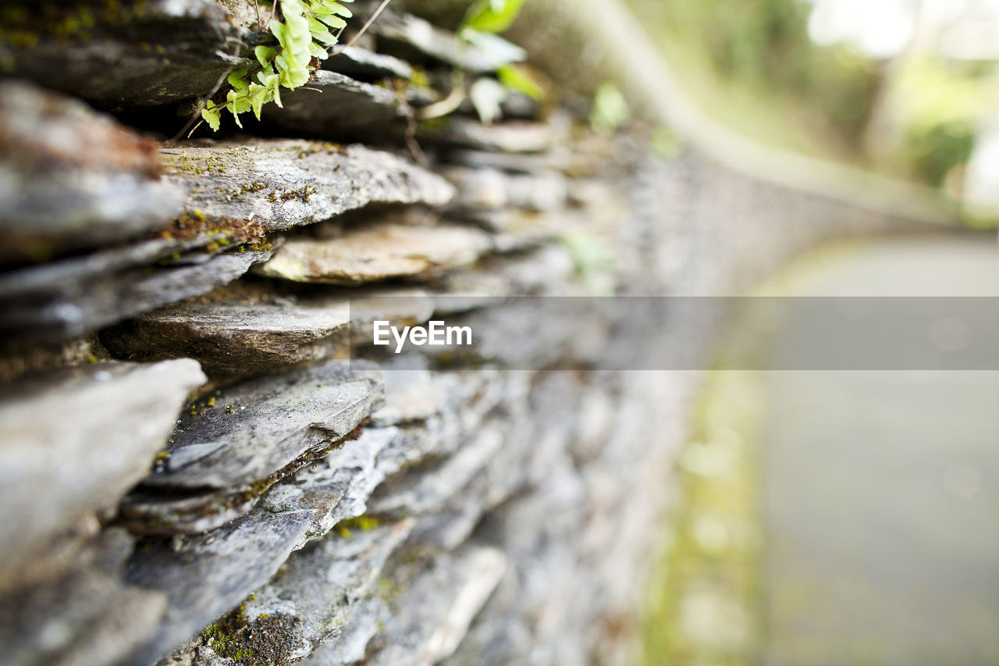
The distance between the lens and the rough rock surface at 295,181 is 31.5cm.
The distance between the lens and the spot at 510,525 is 56.0cm.
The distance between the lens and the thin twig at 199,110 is 29.1cm.
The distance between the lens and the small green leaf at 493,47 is 44.1cm.
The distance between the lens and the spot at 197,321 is 28.5cm.
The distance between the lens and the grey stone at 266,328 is 30.2cm.
